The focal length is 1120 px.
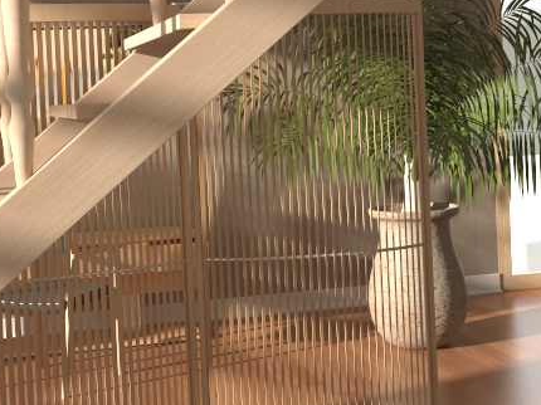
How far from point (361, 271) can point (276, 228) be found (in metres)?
3.78

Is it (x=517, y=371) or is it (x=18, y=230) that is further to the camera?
(x=517, y=371)

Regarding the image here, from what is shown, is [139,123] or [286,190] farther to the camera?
[286,190]

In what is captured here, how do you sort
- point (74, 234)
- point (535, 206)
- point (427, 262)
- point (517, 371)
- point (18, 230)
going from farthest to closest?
1. point (535, 206)
2. point (517, 371)
3. point (427, 262)
4. point (74, 234)
5. point (18, 230)

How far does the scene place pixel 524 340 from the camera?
5.96 meters

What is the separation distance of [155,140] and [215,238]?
473 centimetres

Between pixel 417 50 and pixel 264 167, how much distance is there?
0.62 m

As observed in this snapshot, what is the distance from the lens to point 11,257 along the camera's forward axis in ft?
6.84

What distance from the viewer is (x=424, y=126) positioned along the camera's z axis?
3515 mm

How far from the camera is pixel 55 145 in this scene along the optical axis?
300cm

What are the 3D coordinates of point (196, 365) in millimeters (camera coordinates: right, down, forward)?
(-226, 496, 3463)

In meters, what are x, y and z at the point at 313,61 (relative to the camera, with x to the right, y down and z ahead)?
(0.27, -0.88, 6.91)

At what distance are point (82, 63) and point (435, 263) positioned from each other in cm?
296

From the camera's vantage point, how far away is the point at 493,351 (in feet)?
18.8

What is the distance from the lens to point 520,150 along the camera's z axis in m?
5.85

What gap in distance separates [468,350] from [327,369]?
780mm

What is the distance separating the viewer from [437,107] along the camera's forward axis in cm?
577

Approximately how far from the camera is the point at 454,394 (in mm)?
4995

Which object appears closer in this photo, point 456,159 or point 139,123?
point 139,123

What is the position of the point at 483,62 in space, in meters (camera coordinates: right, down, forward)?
(1.07, -0.70, 5.56)

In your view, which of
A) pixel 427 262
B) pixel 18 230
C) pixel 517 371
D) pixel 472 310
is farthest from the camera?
pixel 472 310

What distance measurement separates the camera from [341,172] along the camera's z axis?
7.02 m

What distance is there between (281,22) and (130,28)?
1175 mm
